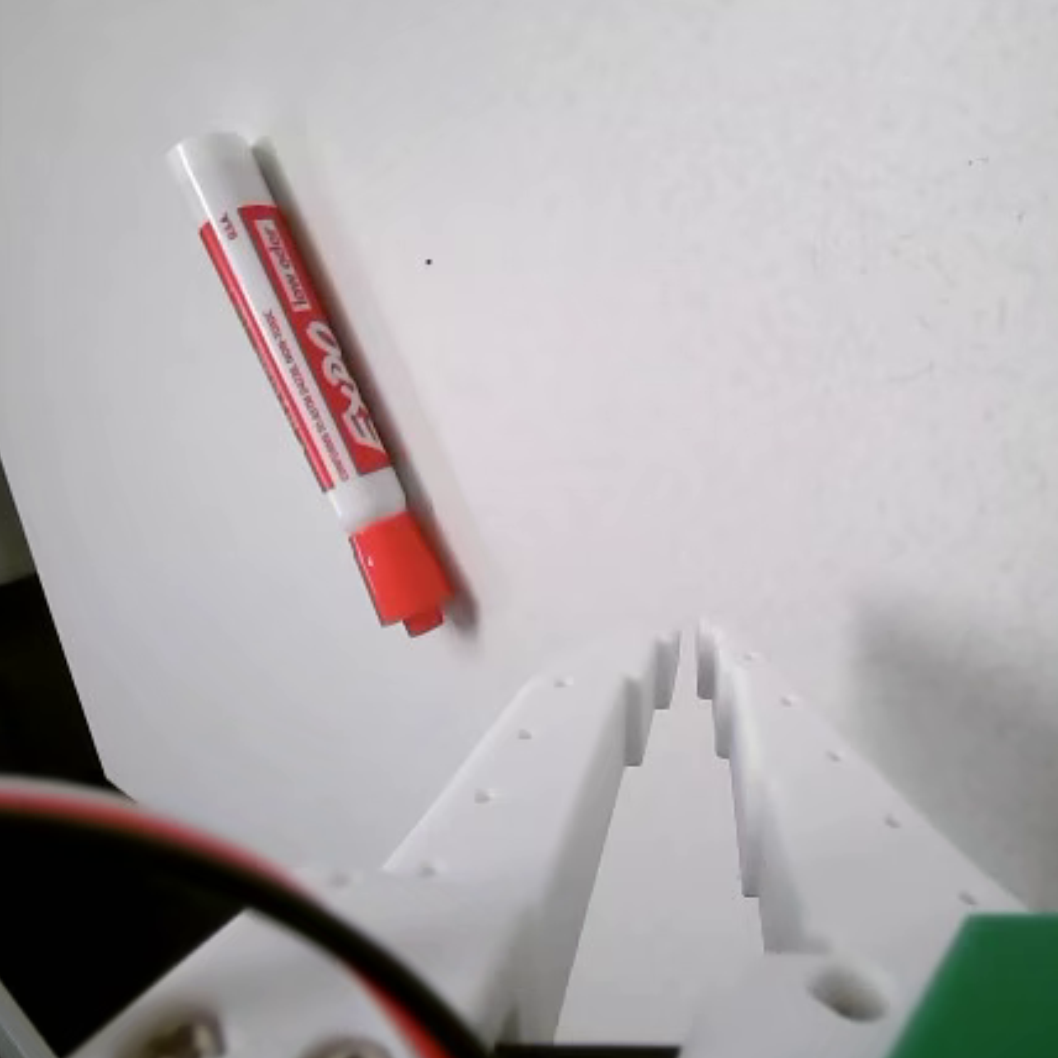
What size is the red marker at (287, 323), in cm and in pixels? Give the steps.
Real span ≈ 12.1 cm
Edge pixels: (200, 137), (430, 629)
Span in pixels = sqrt((430 - 200)^2 + (629 - 137)^2) = 543 px
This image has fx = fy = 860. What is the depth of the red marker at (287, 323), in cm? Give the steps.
Depth = focal length * real span / span in pixels = 860 * 12.1 / 543 = 19.2 cm
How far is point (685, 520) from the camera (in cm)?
15.6
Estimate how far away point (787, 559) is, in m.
0.145
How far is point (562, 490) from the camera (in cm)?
17.6
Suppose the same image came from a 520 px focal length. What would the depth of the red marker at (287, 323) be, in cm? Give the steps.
Depth = focal length * real span / span in pixels = 520 * 12.1 / 543 = 11.6 cm
